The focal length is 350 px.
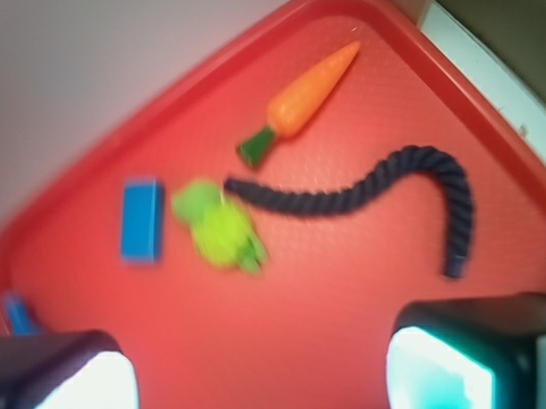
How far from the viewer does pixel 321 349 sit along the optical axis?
23.2 cm

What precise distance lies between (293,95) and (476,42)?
15.1 centimetres

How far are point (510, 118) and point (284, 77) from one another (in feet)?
0.560

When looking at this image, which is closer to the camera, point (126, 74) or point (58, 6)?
point (58, 6)

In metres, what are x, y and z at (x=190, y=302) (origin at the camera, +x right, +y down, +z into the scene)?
(-0.060, 0.071, 0.247)

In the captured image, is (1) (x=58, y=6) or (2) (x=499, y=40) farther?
(2) (x=499, y=40)

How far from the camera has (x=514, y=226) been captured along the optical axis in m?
0.231

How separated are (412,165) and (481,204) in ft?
0.184

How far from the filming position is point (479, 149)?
24.3 cm

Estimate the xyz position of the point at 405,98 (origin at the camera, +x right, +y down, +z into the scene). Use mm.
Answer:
(99, -79, 256)

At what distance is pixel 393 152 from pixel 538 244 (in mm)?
117

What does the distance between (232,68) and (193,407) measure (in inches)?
10.11

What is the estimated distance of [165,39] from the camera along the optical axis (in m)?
0.242

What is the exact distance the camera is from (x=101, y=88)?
0.787ft

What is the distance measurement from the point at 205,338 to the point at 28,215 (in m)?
0.176

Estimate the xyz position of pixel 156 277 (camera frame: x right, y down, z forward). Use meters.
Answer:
(-0.087, 0.055, 0.253)

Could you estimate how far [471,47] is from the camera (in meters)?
0.260

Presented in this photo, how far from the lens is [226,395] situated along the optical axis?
233 millimetres

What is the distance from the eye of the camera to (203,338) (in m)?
0.242

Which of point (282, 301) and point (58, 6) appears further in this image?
point (282, 301)

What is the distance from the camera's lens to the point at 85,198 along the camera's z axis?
27.1cm
